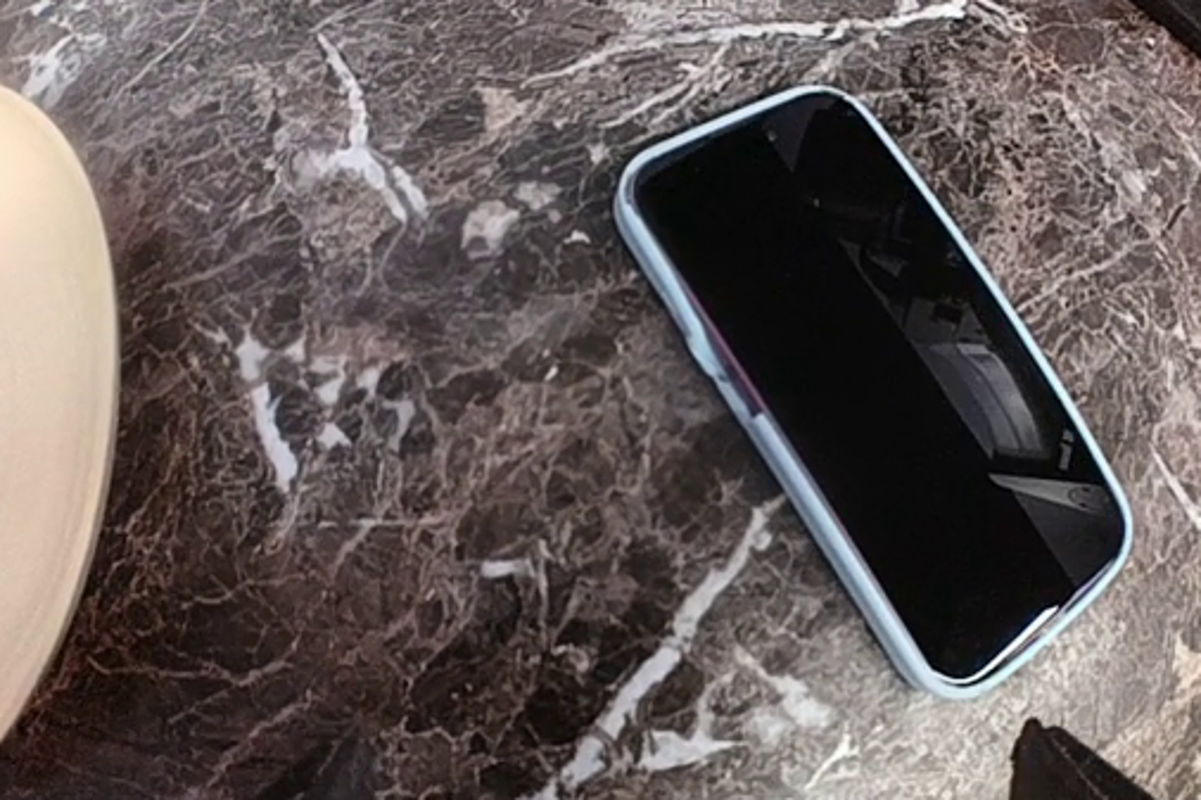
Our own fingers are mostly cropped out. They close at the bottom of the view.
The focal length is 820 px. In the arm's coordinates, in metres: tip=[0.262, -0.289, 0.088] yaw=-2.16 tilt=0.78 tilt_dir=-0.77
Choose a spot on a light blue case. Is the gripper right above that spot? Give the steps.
Light blue case: at (760, 428)
Spot straight below the gripper: (632, 731)
Offset right in the image ≈ 0.027 m
Offset up in the image ≈ 0.065 m
Image right, in the arm's axes = (cos(yaw), sin(yaw)) = (cos(-2.16), sin(-2.16)) = (-0.556, -0.831)
Image up, in the arm's axes = (-sin(yaw), cos(yaw)) = (0.831, -0.556)
Move = offset right × image right + offset up × image up = 0.027 × (-0.556, -0.831) + 0.065 × (0.831, -0.556) = (0.039, -0.059) m
Target = tip + move = (0.262, -0.289) + (0.039, -0.059) = (0.301, -0.348) m
Distance to move = √(0.039² + (-0.059)²) = 0.071 m
Lined up (within 0.02 m)? 0.071 ≥ 0.02, so no
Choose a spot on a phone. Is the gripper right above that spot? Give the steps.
Phone: at (929, 449)
Spot straight below the gripper: (632, 731)
Offset right in the image ≈ 0.068 m
Offset up in the image ≈ 0.061 m
Image right, in the arm's axes = (cos(yaw), sin(yaw)) = (cos(-2.16), sin(-2.16)) = (-0.556, -0.831)
Image up, in the arm's axes = (-sin(yaw), cos(yaw)) = (0.831, -0.556)
Move = offset right × image right + offset up × image up = 0.068 × (-0.556, -0.831) + 0.061 × (0.831, -0.556) = (0.013, -0.090) m
Target = tip + move = (0.262, -0.289) + (0.013, -0.090) = (0.275, -0.379) m
Distance to move = √(0.013² + (-0.090)²) = 0.091 m
Lined up (within 0.02 m)? 0.091 ≥ 0.02, so no
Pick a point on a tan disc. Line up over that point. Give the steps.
Tan disc: at (27, 366)
Spot straight below the gripper: (632, 731)
Offset right in the image ≈ -0.155 m
Offset up in the image ≈ 0.075 m
Image right, in the arm's axes = (cos(yaw), sin(yaw)) = (cos(-2.16), sin(-2.16)) = (-0.556, -0.831)
Image up, in the arm's axes = (-sin(yaw), cos(yaw)) = (0.831, -0.556)
Move = offset right × image right + offset up × image up = -0.155 × (-0.556, -0.831) + 0.075 × (0.831, -0.556) = (0.149, 0.087) m
Target = tip + move = (0.262, -0.289) + (0.149, 0.087) = (0.411, -0.202) m
Distance to move = √(0.149² + 0.087²) = 0.173 m
Lined up before moving (within 0.02 m)? 0.173 ≥ 0.02, so no
